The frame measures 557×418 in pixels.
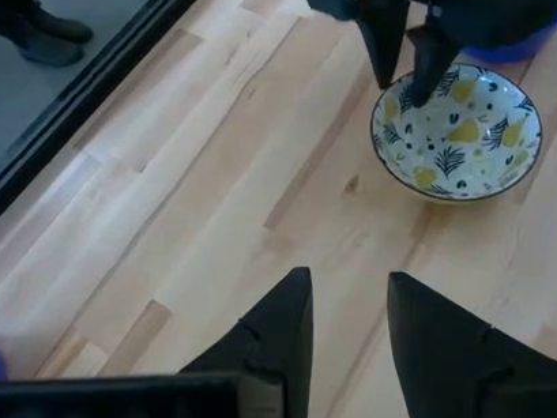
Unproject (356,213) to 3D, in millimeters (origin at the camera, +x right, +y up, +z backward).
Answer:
(64, -3, -358)

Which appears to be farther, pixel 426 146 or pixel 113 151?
pixel 113 151

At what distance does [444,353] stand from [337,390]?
256 mm

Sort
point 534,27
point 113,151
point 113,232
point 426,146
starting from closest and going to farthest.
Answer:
point 534,27
point 426,146
point 113,232
point 113,151

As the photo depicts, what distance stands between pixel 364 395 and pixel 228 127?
264mm

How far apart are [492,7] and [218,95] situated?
0.28 metres

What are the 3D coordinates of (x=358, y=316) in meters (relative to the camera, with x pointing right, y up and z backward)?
(0.060, -0.079, -0.321)

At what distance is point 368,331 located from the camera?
315 millimetres

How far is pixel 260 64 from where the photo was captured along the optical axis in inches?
17.76

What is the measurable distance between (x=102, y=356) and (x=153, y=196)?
0.456 ft

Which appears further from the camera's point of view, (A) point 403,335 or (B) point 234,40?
(B) point 234,40

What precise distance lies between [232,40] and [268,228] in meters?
0.23

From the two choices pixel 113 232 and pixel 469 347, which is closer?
pixel 469 347

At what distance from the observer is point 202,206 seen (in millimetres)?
391

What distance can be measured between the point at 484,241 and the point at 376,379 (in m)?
0.13

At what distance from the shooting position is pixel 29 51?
71.50 inches

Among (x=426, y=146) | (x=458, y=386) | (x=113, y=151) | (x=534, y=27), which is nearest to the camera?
(x=458, y=386)

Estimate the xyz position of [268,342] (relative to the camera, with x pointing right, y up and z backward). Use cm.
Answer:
(-0.1, -2.1, -6.9)

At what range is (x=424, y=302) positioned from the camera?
0.08 m

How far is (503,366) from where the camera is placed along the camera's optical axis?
0.06 metres

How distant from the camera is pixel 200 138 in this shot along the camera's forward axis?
425mm

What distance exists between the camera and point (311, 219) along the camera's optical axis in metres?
0.36

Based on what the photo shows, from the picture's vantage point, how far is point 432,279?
321mm
